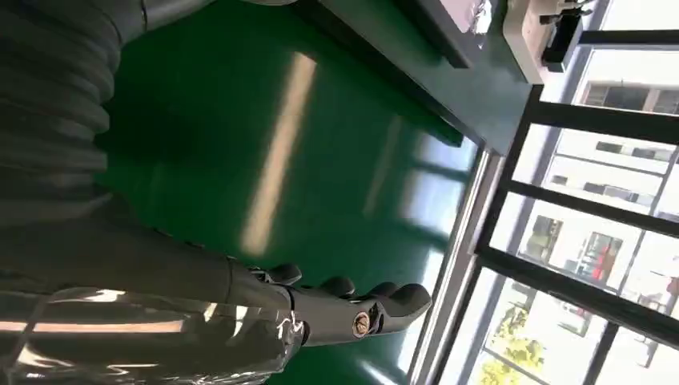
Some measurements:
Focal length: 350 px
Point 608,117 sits 2.15 metres from the camera.
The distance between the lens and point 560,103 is 2.32 metres.
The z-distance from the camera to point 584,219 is 2.27 metres.
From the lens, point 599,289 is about 2.14 metres away.
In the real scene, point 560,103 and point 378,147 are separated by 2.42 metres, point to point.
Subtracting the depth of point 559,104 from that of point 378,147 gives -1.85 metres.
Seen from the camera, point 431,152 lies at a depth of 0.57 metres.
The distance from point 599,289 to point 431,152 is 2.25 metres.
